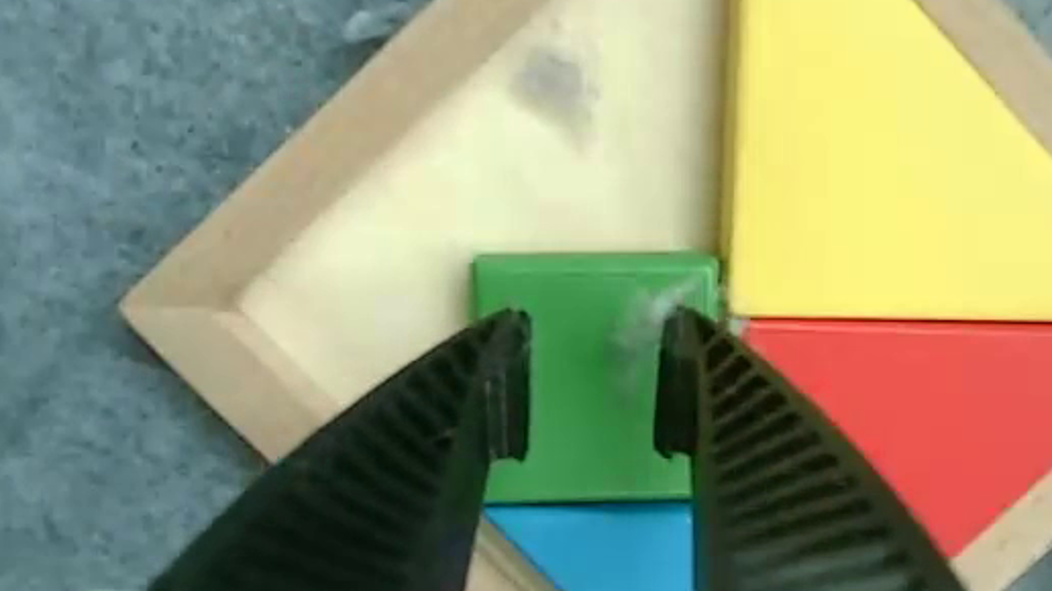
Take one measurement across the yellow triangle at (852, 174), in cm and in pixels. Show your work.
True size ≈ 4.5 cm
Edges: (733, 281), (972, 68)
Size in the image = √((972 − 733)² + (281 − 68)²) = 320 px
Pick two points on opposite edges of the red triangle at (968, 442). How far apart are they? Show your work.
True size ≈ 3.3 cm
Edges: (967, 545), (970, 325)
Size in the image = √((970 − 967)² + (545 − 325)²) = 220 px
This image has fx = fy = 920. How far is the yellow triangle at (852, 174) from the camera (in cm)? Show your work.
Depth = focal length × true size ÷ size in the image = 920 × 4.5 ÷ 320 = 12.9 cm
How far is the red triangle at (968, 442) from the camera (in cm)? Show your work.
Depth = focal length × true size ÷ size in the image = 920 × 3.3 ÷ 220 = 13.8 cm
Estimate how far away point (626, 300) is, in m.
0.131
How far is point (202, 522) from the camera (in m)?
0.141
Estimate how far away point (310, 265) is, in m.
0.136
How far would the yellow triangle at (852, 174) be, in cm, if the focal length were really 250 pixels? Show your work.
Depth = focal length × true size ÷ size in the image = 250 × 4.5 ÷ 320 = 3.5 cm
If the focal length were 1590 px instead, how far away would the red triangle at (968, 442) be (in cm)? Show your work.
Depth = focal length × true size ÷ size in the image = 1590 × 3.3 ÷ 220 = 23.9 cm
